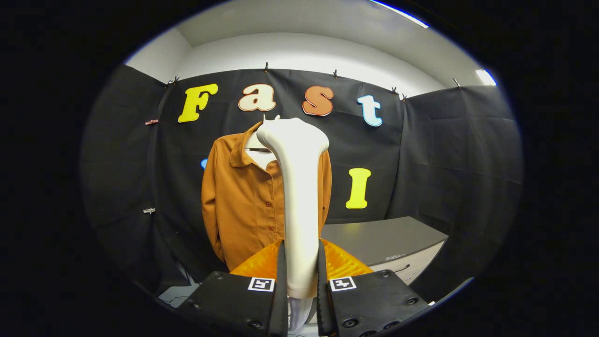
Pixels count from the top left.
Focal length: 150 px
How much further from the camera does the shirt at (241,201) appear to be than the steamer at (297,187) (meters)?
0.320 meters
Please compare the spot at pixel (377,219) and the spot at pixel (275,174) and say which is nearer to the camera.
The spot at pixel (275,174)
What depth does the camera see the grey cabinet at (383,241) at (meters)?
0.450 meters
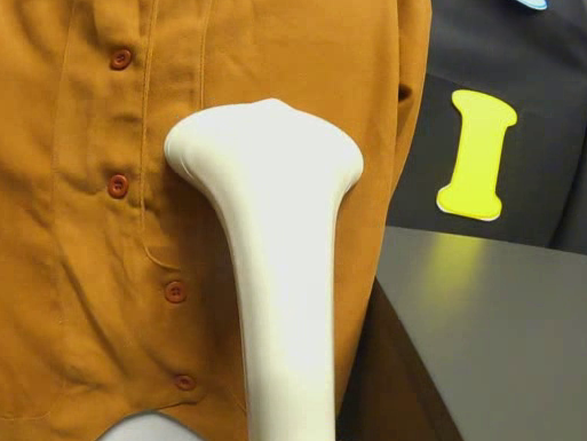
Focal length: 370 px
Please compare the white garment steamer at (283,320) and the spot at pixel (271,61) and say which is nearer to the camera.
The white garment steamer at (283,320)
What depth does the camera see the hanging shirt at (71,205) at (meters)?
0.211 meters
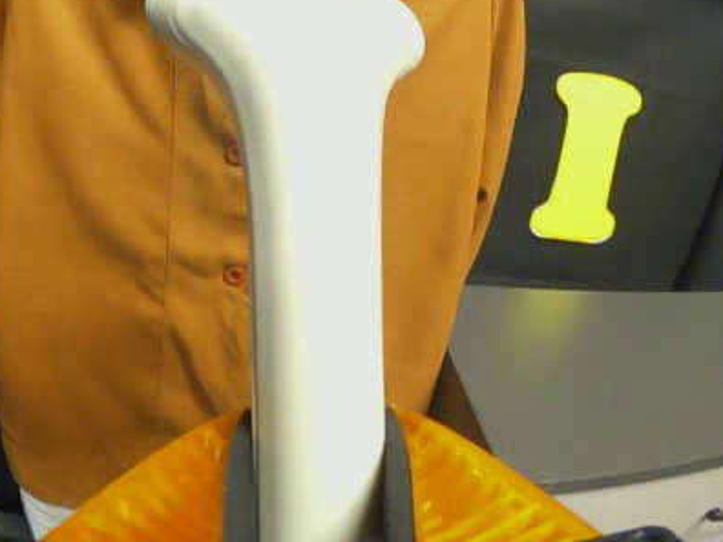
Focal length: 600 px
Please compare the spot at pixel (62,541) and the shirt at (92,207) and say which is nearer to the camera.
The spot at pixel (62,541)
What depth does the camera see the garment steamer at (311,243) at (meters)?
0.127 meters
